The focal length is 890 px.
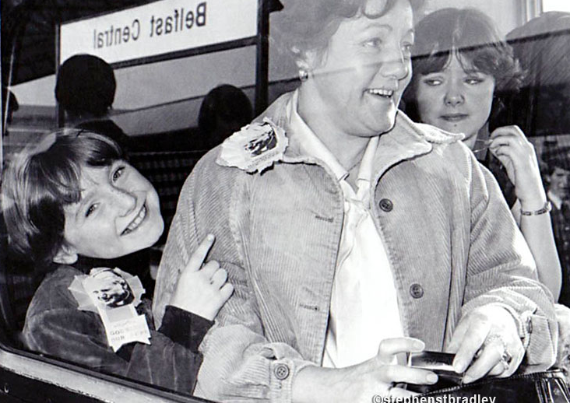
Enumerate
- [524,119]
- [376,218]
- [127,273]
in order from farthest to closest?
1. [127,273]
2. [376,218]
3. [524,119]

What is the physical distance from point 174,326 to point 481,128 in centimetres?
87

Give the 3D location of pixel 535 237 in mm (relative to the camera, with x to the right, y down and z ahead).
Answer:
(426, 62, 1523)

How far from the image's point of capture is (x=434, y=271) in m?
1.73

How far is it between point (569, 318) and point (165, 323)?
96 centimetres

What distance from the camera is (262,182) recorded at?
6.07ft

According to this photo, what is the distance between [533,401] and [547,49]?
584 millimetres

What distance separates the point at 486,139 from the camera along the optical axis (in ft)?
5.13

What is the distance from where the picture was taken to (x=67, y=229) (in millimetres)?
2341

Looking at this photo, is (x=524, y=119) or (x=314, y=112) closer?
(x=524, y=119)

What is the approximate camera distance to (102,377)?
2143 mm

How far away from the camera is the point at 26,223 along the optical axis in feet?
8.06

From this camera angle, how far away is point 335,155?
1776mm

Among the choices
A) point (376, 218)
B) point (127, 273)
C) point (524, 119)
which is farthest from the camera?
point (127, 273)

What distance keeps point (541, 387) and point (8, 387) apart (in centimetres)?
151

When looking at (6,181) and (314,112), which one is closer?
(314,112)

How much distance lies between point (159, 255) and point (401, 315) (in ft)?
2.19

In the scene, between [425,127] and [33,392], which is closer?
[425,127]

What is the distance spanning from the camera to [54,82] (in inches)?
98.4

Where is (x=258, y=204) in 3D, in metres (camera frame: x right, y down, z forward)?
(-0.05, 0.01, 1.85)

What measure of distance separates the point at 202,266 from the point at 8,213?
80cm

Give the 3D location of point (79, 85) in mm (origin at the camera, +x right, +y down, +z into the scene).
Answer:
(-548, -308, 2383)

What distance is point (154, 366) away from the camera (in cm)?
208
